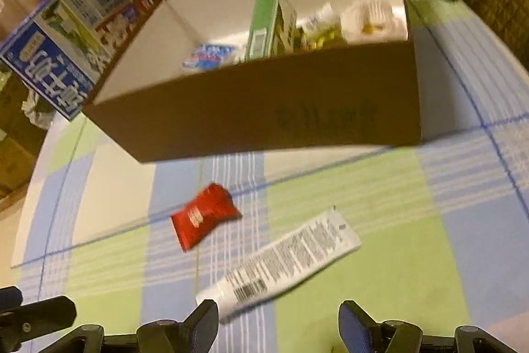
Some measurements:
[request] which of the brown cardboard box at pixel (279, 115) and the blue milk carton box at pixel (68, 42) does the camera see from farther away
[reply] the blue milk carton box
[request] Looking at the picture, what's the actual width of the red snack packet? (in centimeters)
[reply] 3.7 centimetres
[request] Determine the length of the red snack packet. (in centimeters)
[reply] 6.7 centimetres
[request] i need the depth for the white tube
(in centimeters)
[reply] 27.8 centimetres
[request] Can you measure the white tube at pixel (279, 261) to the brown cardboard box at pixel (279, 115)? (in centimeters)
[reply] 12.5 centimetres
[request] The red snack packet — depth? (in centimeters)
[reply] 31.9 centimetres
[request] What's the camera depth reading for the green carton? (in centimeters)
[reply] 33.6 centimetres
